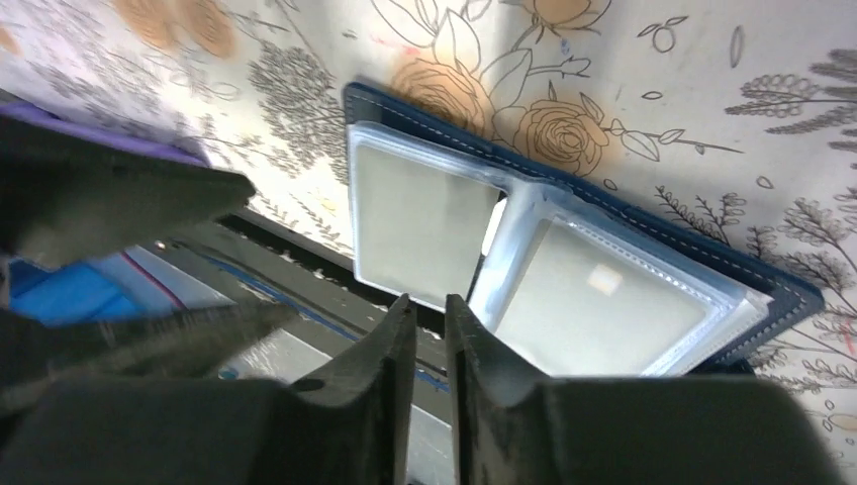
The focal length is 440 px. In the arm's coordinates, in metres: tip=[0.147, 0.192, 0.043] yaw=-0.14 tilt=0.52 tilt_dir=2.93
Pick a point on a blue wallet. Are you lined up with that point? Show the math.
Blue wallet: at (373, 106)
Where the gripper would land: (470, 244)
Offset right in the image ≈ -0.044 m
Offset up in the image ≈ 0.041 m
Image right, in the arm's axes = (cos(yaw), sin(yaw)) = (cos(-0.14), sin(-0.14)) = (0.990, -0.140)
Image up, in the arm's axes = (-sin(yaw), cos(yaw)) = (0.140, 0.990)
Move = offset right × image right + offset up × image up = -0.044 × (0.990, -0.140) + 0.041 × (0.140, 0.990) = (-0.038, 0.047) m
New position = tip + move = (0.147, 0.192) + (-0.038, 0.047) = (0.109, 0.239) m
Distance to move = √((-0.038)² + 0.047²) = 0.060 m
Lined up (within 0.02 m)? 0.060 ≥ 0.02, so no
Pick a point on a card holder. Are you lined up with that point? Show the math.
Card holder: at (792, 297)
Where the gripper would land: (470, 244)
Offset right in the image ≈ 0.096 m
Offset up in the image ≈ 0.024 m, after correcting for the viewing angle (in raw pixels, the point is below the landing spot)
Image right, in the arm's axes = (cos(yaw), sin(yaw)) = (cos(-0.14), sin(-0.14)) = (0.990, -0.140)
Image up, in the arm's axes = (-sin(yaw), cos(yaw)) = (0.140, 0.990)
Move = offset right × image right + offset up × image up = 0.096 × (0.990, -0.140) + 0.024 × (0.140, 0.990) = (0.098, 0.010) m
New position = tip + move = (0.147, 0.192) + (0.098, 0.010) = (0.245, 0.202) m
Distance to move = √(0.098² + 0.010²) = 0.099 m
Lined up (within 0.02 m)? 0.099 ≥ 0.02, so no
